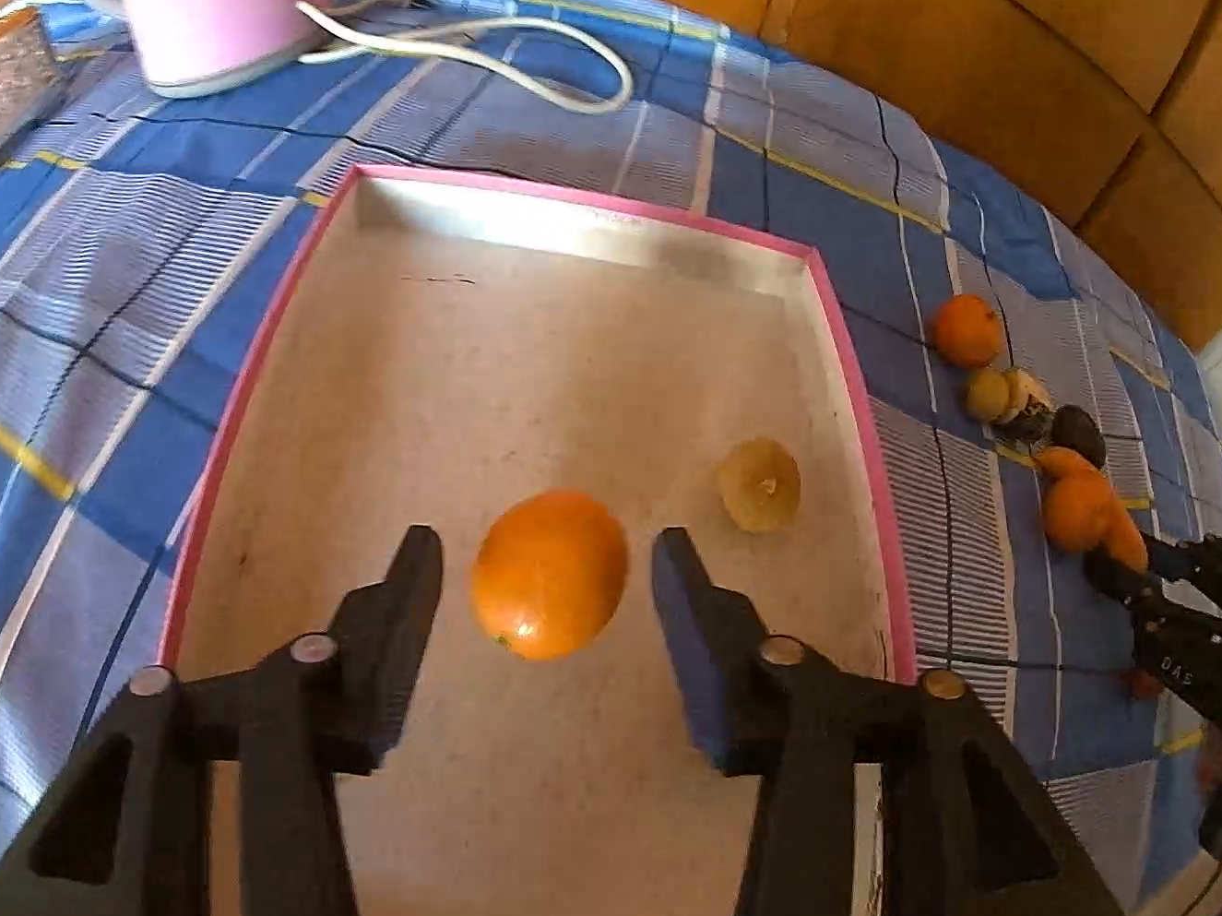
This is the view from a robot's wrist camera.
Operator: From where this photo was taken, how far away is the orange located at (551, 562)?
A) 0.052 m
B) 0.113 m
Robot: B
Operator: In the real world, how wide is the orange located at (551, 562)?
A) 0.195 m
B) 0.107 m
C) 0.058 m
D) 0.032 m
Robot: D
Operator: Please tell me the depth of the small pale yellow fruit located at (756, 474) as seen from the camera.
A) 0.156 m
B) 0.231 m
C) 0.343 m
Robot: A
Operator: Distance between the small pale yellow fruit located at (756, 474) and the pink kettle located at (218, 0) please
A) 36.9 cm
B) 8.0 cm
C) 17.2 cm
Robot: A
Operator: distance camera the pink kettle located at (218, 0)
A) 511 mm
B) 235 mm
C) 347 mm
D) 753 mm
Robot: B
